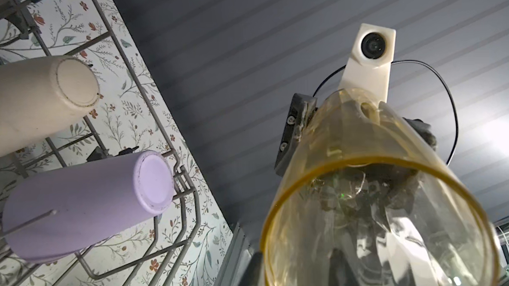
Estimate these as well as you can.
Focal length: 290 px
For the smaller-looking lilac cup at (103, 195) to get to the beige plastic tumbler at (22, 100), it must be dragged across the image to the left.
The answer for where the beige plastic tumbler is vertically in the image relative to the smaller-looking lilac cup is up.
